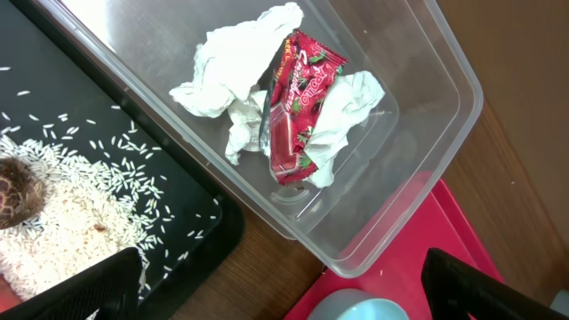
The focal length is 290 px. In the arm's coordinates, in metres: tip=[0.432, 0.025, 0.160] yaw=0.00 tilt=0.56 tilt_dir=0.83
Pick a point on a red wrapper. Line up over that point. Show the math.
Red wrapper: at (311, 66)
Going straight down, the gripper lands at: (206, 189)
Gap right in the image ≈ 0.080 m
Gap up in the image ≈ 0.106 m
Image right, in the arm's axes = (cos(yaw), sin(yaw)) = (cos(0.00), sin(0.00)) = (1.000, 0.000)
Image up, in the arm's axes = (-sin(yaw), cos(yaw)) = (0.000, 1.000)
Move = gap right * image right + gap up * image up = 0.080 * (1.000, 0.000) + 0.106 * (0.000, 1.000) = (0.080, 0.106) m
Target = tip + move = (0.432, 0.025) + (0.080, 0.106) = (0.512, 0.131) m
Distance to move = sqrt(0.080^2 + 0.106^2) = 0.133 m
Lined up already (within 0.02 m)? 0.133 >= 0.02, so no
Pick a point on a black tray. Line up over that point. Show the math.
Black tray: at (72, 92)
Going straight down, the gripper lands at: (206, 189)
Gap right in the image ≈ -0.096 m
Gap up in the image ≈ 0.076 m
Image right, in the arm's axes = (cos(yaw), sin(yaw)) = (cos(0.00), sin(0.00)) = (1.000, 0.000)
Image up, in the arm's axes = (-sin(yaw), cos(yaw)) = (0.000, 1.000)
Move = gap right * image right + gap up * image up = -0.096 * (1.000, 0.000) + 0.076 * (0.000, 1.000) = (-0.096, 0.076) m
Target = tip + move = (0.432, 0.025) + (-0.096, 0.076) = (0.336, 0.101) m
Distance to move = sqrt((-0.096)^2 + 0.076^2) = 0.122 m
Lined up already (within 0.02 m)? 0.122 >= 0.02, so no
